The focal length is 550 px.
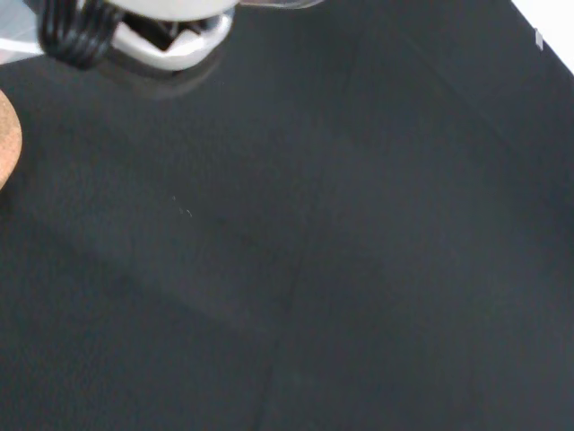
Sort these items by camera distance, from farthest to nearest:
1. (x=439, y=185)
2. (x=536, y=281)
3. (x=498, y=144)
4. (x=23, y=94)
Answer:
(x=498, y=144)
(x=536, y=281)
(x=439, y=185)
(x=23, y=94)

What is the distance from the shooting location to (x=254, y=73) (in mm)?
456

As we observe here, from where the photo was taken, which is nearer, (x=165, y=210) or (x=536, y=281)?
(x=165, y=210)

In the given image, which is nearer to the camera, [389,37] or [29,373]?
[29,373]

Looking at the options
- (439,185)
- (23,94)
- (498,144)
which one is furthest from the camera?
(498,144)

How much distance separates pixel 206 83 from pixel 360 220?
6.89 inches

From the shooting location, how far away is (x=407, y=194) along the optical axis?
0.539 meters

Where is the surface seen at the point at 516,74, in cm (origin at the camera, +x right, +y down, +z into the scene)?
(33.2, -20.9, 81.2)

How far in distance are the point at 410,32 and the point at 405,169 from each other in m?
0.197

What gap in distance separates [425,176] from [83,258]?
1.209 feet

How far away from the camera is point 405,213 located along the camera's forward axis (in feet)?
1.729

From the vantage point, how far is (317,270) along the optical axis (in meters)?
0.428

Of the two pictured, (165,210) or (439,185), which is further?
(439,185)

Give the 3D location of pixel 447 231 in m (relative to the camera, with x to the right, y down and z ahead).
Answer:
(0.161, 0.015, 0.562)

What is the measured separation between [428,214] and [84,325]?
0.358 meters

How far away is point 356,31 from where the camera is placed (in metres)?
0.576

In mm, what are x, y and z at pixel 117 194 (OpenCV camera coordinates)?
(-107, -14, 342)

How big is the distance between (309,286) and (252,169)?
10.0cm

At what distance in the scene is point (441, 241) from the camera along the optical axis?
0.549 m

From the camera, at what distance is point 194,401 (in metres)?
0.329

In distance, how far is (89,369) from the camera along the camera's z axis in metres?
0.298

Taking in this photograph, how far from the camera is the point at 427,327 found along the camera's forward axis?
19.35 inches

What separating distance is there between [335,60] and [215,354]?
0.318 m
